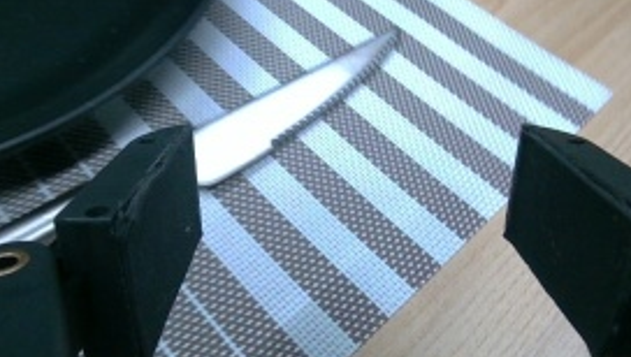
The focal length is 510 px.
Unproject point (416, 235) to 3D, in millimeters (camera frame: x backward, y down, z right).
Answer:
(-148, 17, 30)

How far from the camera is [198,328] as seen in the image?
5.08 inches

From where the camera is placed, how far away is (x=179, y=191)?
9.6 centimetres

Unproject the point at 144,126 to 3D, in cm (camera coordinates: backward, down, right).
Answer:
(-16.3, -1.7, -5.5)

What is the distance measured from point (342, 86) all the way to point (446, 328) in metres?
0.09

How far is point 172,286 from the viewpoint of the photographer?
0.09 metres

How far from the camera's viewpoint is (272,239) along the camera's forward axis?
14.4 centimetres

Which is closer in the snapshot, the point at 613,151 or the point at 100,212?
the point at 100,212

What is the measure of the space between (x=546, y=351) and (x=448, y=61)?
108 mm

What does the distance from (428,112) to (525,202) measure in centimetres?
8.0

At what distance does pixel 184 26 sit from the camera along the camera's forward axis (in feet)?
0.49

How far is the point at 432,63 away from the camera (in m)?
0.19

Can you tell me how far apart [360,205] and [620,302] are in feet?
0.28

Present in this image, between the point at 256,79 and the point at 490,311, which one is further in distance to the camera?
the point at 256,79

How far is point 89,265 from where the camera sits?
73 mm

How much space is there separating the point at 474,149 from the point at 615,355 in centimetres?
9.9

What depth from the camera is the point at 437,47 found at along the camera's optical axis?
194mm

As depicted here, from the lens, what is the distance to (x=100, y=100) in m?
0.13

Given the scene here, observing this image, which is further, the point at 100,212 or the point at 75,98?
the point at 75,98

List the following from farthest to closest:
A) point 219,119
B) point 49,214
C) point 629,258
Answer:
point 219,119
point 49,214
point 629,258

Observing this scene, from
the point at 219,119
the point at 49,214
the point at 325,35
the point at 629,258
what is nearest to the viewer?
the point at 629,258

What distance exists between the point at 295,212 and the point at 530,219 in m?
0.07

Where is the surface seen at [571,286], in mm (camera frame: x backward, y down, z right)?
(-85, 19, 44)
